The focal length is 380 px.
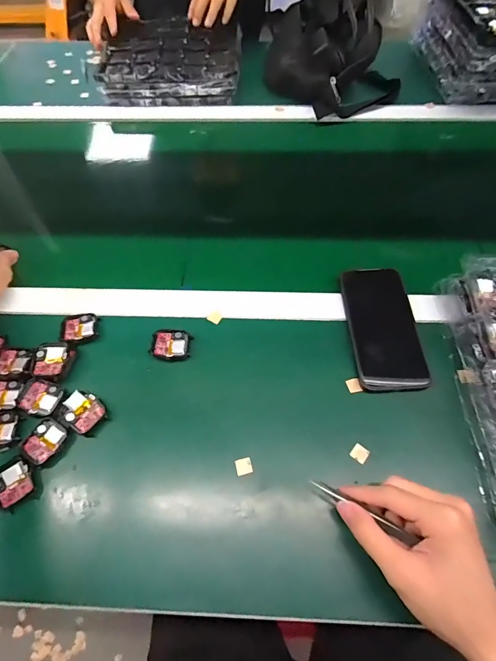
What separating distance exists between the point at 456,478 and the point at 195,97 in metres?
0.751

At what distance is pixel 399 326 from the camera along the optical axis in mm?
452

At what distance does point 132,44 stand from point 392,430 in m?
0.871

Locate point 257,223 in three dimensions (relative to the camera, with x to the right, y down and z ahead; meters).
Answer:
(0.023, -0.253, 0.902)

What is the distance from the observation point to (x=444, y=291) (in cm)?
45.7

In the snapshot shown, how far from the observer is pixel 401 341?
446mm

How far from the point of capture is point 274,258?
0.504 meters

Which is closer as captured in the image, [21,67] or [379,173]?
[379,173]

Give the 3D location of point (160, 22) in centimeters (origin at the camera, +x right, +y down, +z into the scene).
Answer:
(-19.6, -68.9, 85.3)

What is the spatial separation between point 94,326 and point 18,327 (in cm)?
9.3

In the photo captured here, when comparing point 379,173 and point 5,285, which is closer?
point 5,285

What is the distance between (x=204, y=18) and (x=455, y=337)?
0.773 meters

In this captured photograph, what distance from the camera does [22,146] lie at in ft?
2.769

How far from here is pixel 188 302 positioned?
48.4 cm

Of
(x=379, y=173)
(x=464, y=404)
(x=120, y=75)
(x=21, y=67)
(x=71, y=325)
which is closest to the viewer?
(x=464, y=404)

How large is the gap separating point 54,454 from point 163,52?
2.592 feet

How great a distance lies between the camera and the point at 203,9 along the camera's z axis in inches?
29.45

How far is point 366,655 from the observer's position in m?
0.421

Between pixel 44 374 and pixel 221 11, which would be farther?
pixel 221 11

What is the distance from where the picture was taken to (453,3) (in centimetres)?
67.9

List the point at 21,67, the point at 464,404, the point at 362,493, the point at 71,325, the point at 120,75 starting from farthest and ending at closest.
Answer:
1. the point at 21,67
2. the point at 120,75
3. the point at 71,325
4. the point at 464,404
5. the point at 362,493

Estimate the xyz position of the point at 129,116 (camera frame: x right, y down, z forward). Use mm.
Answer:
(-236, -426, 757)

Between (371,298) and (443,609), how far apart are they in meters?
0.311
